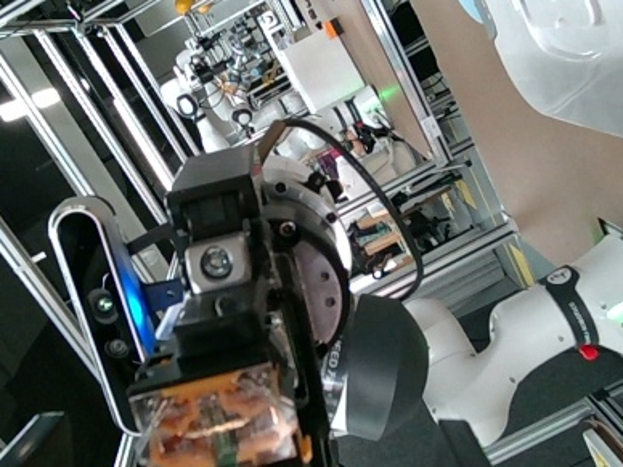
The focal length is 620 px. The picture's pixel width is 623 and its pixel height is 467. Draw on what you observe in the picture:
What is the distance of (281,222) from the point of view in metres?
0.287

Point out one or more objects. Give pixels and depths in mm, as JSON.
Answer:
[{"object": "switch", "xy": [223, 435], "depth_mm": 206}]

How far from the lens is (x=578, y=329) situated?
0.911m

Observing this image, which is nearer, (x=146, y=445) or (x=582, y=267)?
(x=146, y=445)

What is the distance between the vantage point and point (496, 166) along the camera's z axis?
149.2 cm

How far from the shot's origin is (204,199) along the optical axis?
0.778 feet

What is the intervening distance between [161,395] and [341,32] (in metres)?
2.597

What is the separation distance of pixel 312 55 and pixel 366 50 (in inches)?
12.81

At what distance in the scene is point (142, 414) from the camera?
8.11 inches

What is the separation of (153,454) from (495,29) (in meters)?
0.503

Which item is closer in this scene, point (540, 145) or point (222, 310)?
point (222, 310)

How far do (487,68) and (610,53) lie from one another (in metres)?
0.804

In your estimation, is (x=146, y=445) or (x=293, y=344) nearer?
(x=146, y=445)

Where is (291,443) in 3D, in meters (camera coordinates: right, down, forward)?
(-0.007, 0.071, 0.211)

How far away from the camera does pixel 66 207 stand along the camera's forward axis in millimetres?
278

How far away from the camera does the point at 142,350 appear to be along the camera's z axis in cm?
28.4

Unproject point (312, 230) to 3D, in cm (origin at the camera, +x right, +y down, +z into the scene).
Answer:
(0.0, -0.2, 29.3)

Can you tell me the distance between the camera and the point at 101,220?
0.276 m
